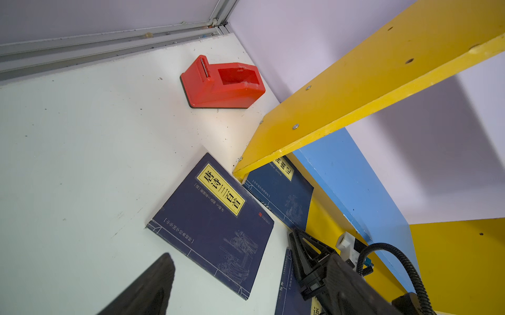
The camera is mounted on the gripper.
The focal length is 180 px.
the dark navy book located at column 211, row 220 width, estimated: 19 cm
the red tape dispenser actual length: 16 cm
